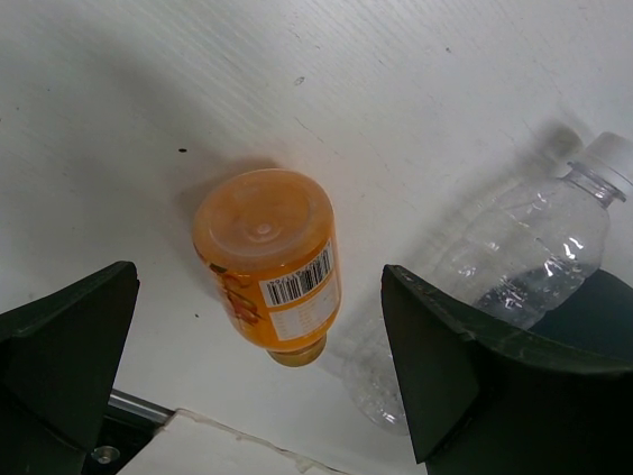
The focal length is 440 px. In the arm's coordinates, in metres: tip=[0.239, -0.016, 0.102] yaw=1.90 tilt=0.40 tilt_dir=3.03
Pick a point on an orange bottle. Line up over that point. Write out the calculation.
Orange bottle: at (264, 228)
Spot straight below the gripper: (238, 197)
Error right in the picture ≈ 0.009 m
Error up in the picture ≈ -0.006 m
Picture right, in the arm's axes = (cos(yaw), sin(yaw)) = (cos(1.90), sin(1.90)) = (-0.323, 0.946)
Picture up, in the arm's axes = (-sin(yaw), cos(yaw)) = (-0.946, -0.323)
Move = error right * picture right + error up * picture up = 0.009 * (-0.323, 0.946) + (-0.006) * (-0.946, -0.323) = (0.003, 0.010) m
Goal = tip + move = (0.239, -0.016) + (0.003, 0.010) = (0.242, -0.006) m
Length of the move = sqrt(0.003^2 + 0.010^2) = 0.010 m
Lined up before the move (within 0.02 m)? 0.010 < 0.02, so yes
